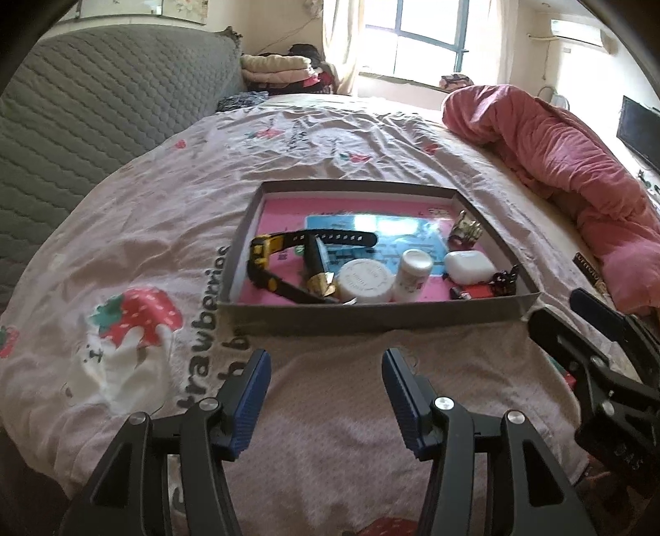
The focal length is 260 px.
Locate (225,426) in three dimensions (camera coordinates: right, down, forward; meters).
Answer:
(-0.034, 0.050, 0.065)

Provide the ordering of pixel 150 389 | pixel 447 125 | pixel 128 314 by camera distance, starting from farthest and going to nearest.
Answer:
pixel 447 125 → pixel 128 314 → pixel 150 389

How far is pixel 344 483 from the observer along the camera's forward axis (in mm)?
118

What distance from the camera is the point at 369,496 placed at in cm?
11.1

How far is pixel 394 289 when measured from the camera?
0.689 feet

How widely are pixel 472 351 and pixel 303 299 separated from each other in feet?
0.513

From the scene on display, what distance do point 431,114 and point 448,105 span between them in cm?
39.8

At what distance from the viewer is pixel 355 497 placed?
111 millimetres

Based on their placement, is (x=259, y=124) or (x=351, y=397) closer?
(x=351, y=397)

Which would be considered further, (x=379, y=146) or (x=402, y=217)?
(x=379, y=146)

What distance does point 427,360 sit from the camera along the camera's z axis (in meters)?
0.191

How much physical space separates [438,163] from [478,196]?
0.139 metres

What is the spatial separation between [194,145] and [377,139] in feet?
1.530

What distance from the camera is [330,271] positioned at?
0.248 m

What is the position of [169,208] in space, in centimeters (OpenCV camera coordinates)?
(-24.0, -9.4, 32.3)

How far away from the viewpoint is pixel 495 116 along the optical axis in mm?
615

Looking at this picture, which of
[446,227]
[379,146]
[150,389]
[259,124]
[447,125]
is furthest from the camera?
[447,125]

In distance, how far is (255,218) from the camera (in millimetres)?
297

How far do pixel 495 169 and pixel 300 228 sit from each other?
692 millimetres

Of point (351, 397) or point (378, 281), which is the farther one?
point (378, 281)

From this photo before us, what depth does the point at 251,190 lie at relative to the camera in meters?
0.375

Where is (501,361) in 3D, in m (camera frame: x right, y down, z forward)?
(0.159, 0.083, 0.185)

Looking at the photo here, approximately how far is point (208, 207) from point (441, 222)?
0.328m
